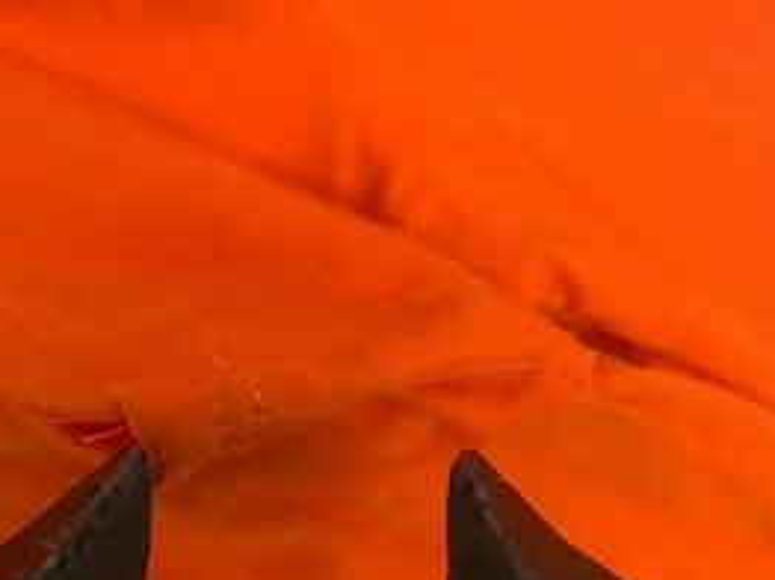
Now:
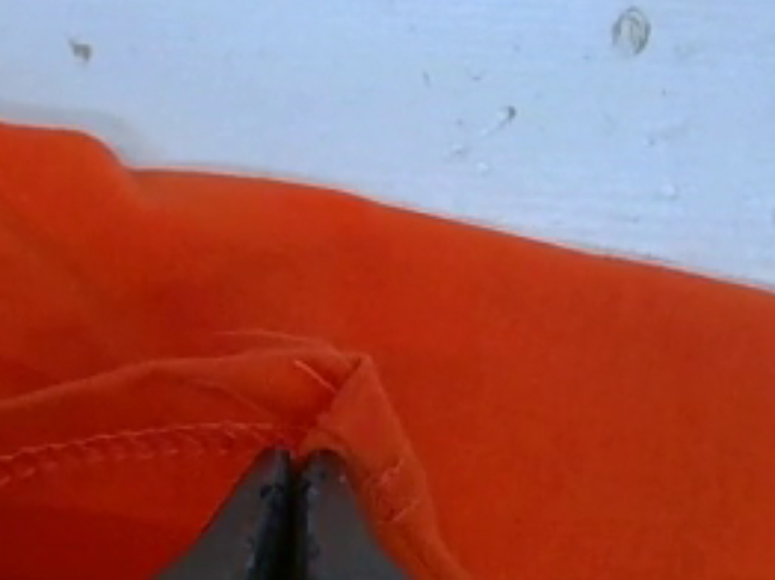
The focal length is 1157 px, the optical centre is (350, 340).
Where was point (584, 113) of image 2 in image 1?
out of view
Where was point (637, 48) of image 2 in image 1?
out of view
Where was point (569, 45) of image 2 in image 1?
out of view
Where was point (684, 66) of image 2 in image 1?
out of view
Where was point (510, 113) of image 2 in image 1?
out of view
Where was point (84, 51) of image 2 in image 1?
out of view
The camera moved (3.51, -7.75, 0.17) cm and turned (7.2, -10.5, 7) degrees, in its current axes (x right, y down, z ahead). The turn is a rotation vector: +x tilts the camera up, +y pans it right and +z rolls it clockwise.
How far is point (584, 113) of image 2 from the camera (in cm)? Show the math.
Match in image 1: out of view, so can't triangulate
Depth by eye ≈ 20.5 cm
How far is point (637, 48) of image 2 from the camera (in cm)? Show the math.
Match in image 1: out of view, so can't triangulate
Depth by eye ≈ 20.5 cm
